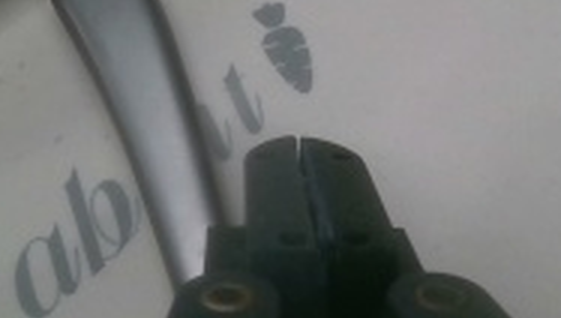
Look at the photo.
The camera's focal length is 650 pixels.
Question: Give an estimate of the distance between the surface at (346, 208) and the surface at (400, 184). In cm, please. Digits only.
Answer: 3.9

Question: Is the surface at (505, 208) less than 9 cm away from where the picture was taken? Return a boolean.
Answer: false

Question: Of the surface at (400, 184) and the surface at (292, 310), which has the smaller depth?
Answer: surface at (292, 310)

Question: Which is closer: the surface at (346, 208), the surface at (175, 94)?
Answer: surface at (346, 208)

